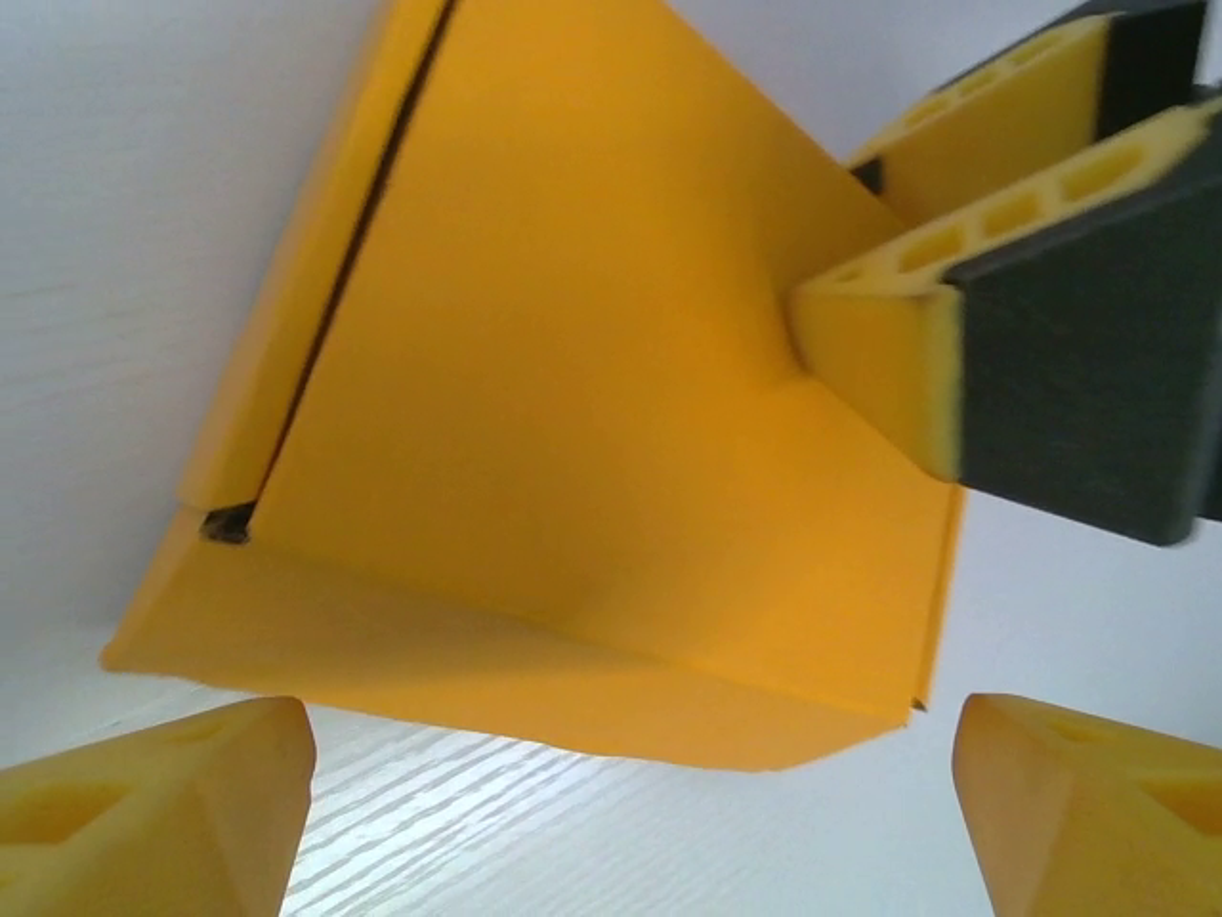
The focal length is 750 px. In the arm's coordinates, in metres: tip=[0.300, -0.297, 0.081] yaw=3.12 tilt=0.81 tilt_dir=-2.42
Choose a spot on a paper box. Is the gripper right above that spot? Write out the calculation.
Paper box: pixel (573, 383)
Spot straight below the gripper: (484, 680)
Error right in the image ~ 0.006 m
Error up in the image ~ 0.047 m
Image right, in the arm's axes = (cos(yaw), sin(yaw)) = (cos(3.12), sin(3.12)) = (-1.000, 0.022)
Image up, in the arm's axes = (-sin(yaw), cos(yaw)) = (-0.022, -1.000)
Move = error right * image right + error up * image up = 0.006 * (-1.000, 0.022) + 0.047 * (-0.022, -1.000) = (-0.007, -0.047) m
New position = tip + move = (0.300, -0.297) + (-0.007, -0.047) = (0.293, -0.344) m
Length of the move = sqrt((-0.007)**2 + (-0.047)**2) = 0.048 m
Lined up (within 0.02 m)? 0.048 >= 0.02, so no
